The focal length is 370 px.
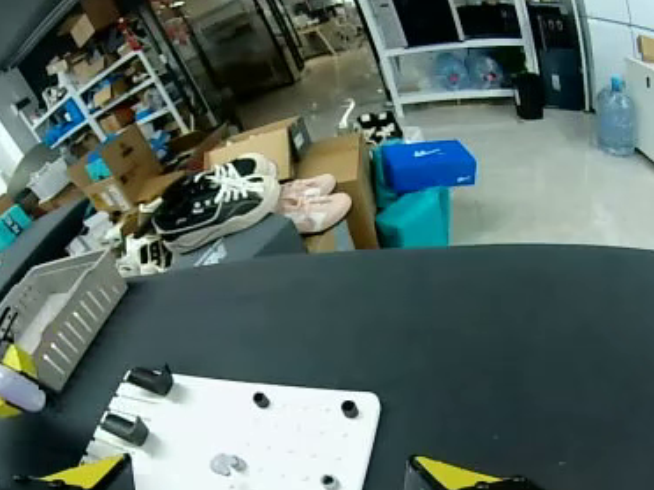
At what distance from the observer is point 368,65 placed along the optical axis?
14.683ft

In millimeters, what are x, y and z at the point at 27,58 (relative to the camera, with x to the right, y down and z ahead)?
(-3813, -2908, 3392)

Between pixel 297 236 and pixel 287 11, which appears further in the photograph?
pixel 287 11

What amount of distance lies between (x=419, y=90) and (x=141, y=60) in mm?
2508

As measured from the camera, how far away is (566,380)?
0.784 feet

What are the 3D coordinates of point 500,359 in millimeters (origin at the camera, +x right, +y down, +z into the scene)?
(147, 86, 274)

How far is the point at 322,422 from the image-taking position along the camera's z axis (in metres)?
0.267

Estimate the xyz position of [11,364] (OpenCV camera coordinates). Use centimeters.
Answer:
(-25.0, 8.2, 20.4)

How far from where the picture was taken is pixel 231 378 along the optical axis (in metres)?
0.337

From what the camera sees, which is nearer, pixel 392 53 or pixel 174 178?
pixel 174 178

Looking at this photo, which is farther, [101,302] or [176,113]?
[176,113]

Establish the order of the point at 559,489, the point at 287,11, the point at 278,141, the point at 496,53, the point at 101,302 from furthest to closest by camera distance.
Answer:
the point at 287,11
the point at 496,53
the point at 278,141
the point at 101,302
the point at 559,489

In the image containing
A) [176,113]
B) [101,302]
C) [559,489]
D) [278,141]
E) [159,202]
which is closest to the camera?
[559,489]

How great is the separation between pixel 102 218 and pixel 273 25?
11.805 ft

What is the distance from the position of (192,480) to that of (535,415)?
283 millimetres

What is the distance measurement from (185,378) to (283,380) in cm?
11.2

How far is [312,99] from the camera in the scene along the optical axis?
13.281ft

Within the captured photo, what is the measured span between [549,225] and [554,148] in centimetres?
86.9

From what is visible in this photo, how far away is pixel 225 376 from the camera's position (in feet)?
1.118

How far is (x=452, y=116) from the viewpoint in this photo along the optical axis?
2696 mm

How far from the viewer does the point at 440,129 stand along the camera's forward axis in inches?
101.02

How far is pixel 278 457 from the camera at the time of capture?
0.822 ft

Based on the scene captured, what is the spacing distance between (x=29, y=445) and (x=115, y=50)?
378.2 centimetres
